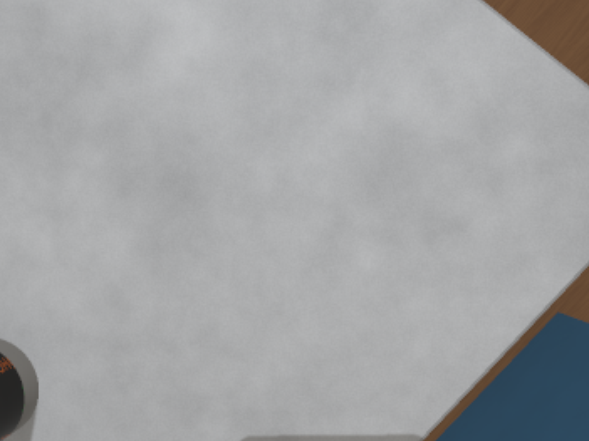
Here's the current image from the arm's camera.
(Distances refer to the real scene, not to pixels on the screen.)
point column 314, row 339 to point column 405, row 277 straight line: 48 mm
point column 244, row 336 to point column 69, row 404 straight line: 91 mm
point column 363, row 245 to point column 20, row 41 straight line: 179 mm
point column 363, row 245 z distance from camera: 277 mm
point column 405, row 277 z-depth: 276 mm
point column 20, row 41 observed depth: 284 mm
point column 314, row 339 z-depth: 277 mm
